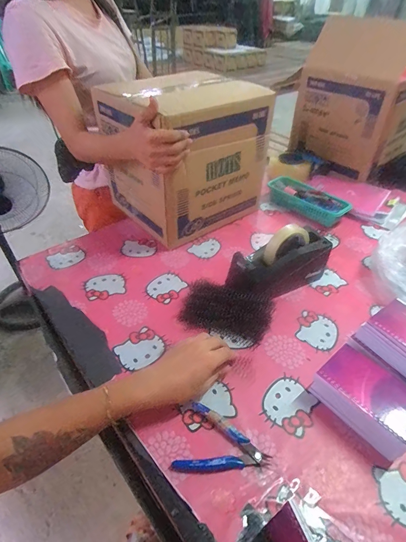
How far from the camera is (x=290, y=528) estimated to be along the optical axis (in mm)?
360

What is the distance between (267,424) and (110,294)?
378mm

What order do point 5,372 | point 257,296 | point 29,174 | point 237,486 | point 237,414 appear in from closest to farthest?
point 237,486 < point 237,414 < point 257,296 < point 29,174 < point 5,372

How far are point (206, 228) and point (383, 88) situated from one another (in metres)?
0.60

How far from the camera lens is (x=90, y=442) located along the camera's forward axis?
4.076 ft

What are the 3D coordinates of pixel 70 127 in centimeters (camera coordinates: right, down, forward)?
(-38.2, -41.4, 92.9)

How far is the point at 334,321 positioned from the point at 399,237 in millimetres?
242

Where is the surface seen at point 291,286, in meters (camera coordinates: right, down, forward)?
(0.174, 0.031, 0.639)

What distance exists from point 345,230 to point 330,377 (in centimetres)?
50.2

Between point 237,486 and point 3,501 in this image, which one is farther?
point 3,501

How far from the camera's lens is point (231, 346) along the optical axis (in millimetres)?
553

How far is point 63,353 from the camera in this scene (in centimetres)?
64.6

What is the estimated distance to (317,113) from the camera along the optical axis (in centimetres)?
101.9

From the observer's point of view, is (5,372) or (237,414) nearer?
(237,414)

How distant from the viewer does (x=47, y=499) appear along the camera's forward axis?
1.16 metres

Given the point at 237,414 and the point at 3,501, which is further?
the point at 3,501

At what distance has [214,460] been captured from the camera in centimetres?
41.3

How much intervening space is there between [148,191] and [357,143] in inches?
26.21

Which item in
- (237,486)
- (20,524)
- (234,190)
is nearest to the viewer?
(237,486)

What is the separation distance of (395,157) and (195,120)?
31.17 inches

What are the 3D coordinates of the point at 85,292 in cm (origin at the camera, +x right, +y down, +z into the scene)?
(-23.7, 4.4, 64.9)

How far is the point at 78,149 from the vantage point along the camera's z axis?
0.77m

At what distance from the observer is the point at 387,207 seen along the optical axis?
0.88 meters
